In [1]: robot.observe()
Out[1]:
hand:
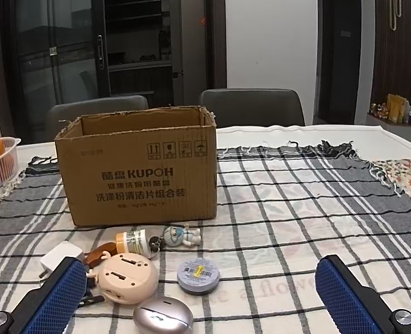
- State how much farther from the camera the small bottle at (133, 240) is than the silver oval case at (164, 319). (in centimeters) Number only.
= 9.6
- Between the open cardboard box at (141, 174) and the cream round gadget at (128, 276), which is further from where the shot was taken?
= open cardboard box
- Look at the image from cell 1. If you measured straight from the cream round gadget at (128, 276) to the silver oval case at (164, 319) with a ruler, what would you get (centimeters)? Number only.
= 6.9
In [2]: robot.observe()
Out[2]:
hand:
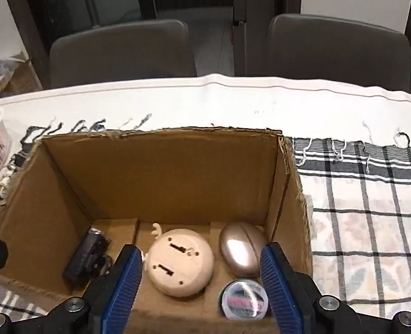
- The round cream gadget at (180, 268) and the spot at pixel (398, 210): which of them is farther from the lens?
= spot at pixel (398, 210)
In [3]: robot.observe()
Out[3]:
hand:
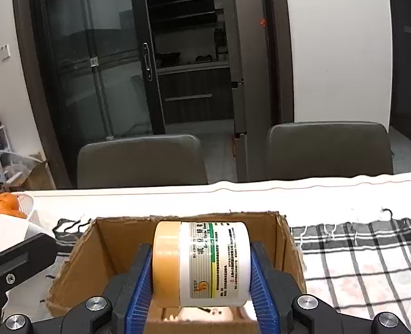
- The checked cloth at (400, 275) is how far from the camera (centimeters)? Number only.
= 34.5
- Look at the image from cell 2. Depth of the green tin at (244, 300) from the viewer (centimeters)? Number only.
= 23.5
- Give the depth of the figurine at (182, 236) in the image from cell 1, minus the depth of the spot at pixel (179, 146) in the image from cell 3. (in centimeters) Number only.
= -32.6
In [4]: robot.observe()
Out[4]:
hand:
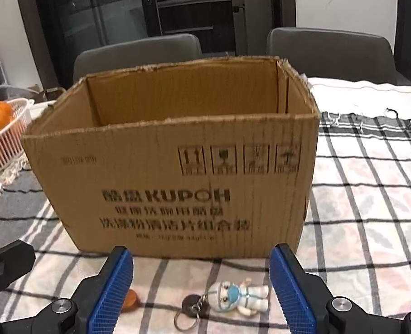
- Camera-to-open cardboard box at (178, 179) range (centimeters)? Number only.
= 20.0
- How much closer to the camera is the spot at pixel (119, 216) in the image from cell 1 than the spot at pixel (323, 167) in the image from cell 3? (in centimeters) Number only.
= 27.9
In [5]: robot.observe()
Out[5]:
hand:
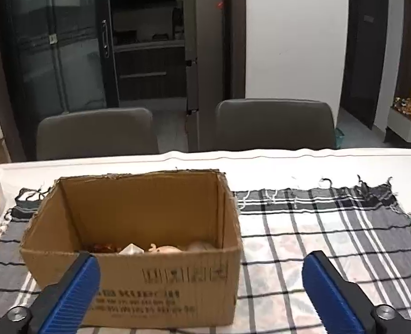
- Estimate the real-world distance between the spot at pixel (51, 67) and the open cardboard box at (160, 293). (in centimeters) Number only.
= 165.2
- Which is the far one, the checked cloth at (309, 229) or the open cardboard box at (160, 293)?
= checked cloth
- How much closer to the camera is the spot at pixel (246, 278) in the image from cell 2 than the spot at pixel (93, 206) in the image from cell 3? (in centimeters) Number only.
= 37.8
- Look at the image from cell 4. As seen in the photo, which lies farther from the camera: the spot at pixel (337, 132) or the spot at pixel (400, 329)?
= spot at pixel (337, 132)
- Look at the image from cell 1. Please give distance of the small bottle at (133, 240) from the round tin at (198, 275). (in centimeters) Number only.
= 9.3
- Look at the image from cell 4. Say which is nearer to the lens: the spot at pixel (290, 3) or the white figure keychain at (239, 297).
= white figure keychain at (239, 297)
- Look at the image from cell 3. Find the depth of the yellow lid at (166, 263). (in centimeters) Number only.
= 10.3
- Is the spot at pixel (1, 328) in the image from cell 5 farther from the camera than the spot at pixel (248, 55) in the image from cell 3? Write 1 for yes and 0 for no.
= 0
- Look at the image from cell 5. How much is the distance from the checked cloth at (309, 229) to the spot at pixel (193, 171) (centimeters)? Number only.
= 25.3
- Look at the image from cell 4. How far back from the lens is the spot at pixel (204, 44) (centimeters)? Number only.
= 315.3
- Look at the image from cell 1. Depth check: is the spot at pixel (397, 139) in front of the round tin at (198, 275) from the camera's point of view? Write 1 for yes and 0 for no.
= 0
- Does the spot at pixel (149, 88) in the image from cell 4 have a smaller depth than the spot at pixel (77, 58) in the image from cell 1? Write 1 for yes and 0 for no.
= 1
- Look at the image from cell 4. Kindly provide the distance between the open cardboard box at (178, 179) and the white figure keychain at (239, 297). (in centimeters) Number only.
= 10.8
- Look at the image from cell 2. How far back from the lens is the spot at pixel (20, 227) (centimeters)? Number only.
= 20.4
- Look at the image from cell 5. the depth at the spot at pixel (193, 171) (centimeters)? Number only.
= 36.8
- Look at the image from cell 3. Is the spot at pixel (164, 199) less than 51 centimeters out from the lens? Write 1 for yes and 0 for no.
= 0
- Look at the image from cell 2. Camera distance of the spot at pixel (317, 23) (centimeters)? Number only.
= 52.6
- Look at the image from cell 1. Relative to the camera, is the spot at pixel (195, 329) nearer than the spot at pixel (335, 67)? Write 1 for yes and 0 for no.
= 1
